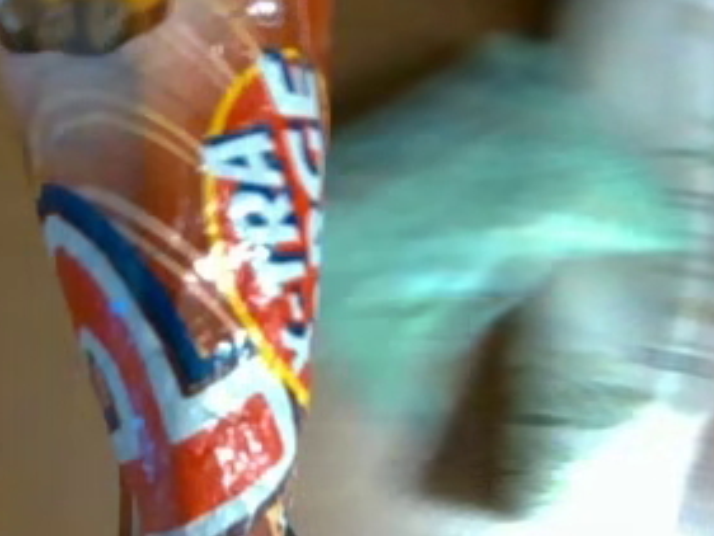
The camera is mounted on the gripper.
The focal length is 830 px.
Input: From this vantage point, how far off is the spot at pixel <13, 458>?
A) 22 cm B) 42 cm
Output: A) 22 cm
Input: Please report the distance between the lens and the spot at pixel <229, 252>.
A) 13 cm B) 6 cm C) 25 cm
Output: B) 6 cm
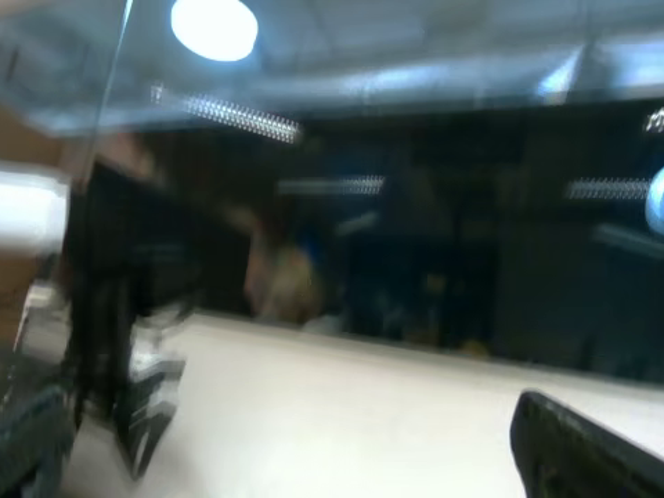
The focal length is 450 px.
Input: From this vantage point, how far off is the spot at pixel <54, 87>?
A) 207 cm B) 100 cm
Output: A) 207 cm
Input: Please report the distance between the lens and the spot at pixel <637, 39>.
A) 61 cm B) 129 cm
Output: B) 129 cm
